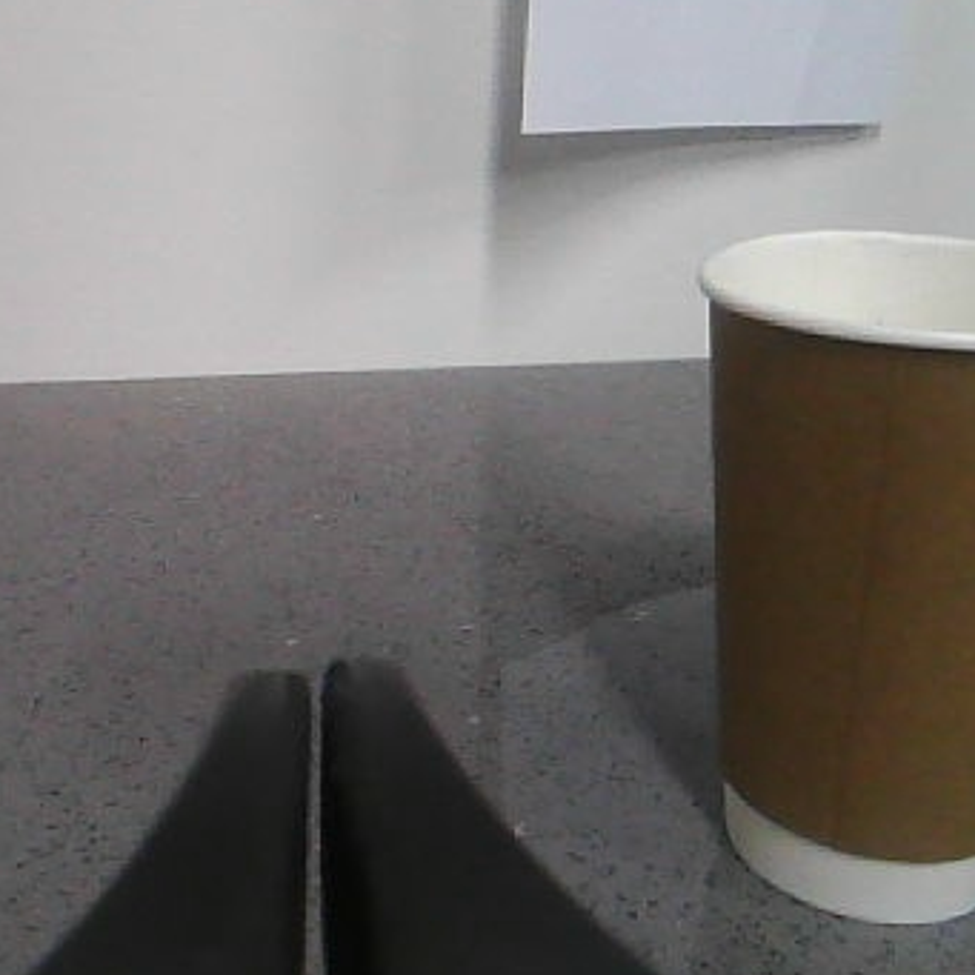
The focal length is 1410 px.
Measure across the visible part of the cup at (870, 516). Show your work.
Real span ≈ 14.8 cm
Endpoints: (759, 873), (957, 240)
Span in the image = √((957 − 759)² + (873 − 240)²) = 663 px
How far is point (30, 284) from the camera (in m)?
0.672
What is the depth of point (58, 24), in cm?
63.5
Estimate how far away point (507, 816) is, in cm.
33.3
